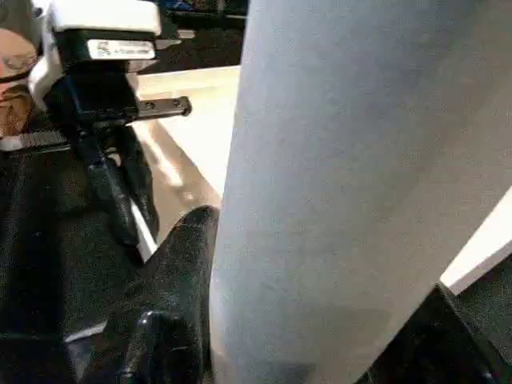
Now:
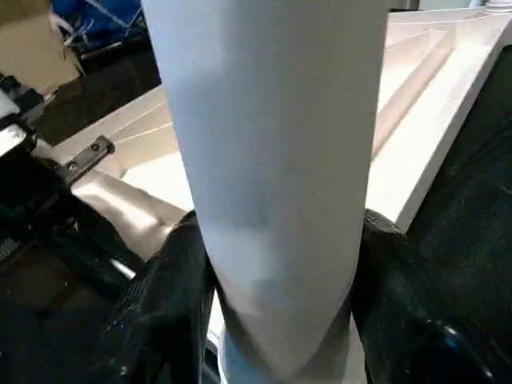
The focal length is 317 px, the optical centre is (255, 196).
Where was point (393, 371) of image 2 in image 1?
on the gripper
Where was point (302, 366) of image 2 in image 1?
out of view
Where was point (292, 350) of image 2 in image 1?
out of view
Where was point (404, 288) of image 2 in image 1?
on the gripper
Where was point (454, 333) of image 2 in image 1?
on the gripper
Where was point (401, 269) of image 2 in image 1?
on the gripper
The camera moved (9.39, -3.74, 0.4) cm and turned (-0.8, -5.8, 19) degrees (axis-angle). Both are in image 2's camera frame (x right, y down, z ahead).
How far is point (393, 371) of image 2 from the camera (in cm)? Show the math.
Same point in image 1: it moves with the camera, so can't triangulate
Depth ≈ 6.2 cm
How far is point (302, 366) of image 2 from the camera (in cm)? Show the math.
Same point in image 1: out of view, so can't triangulate
Depth ≈ 7.8 cm
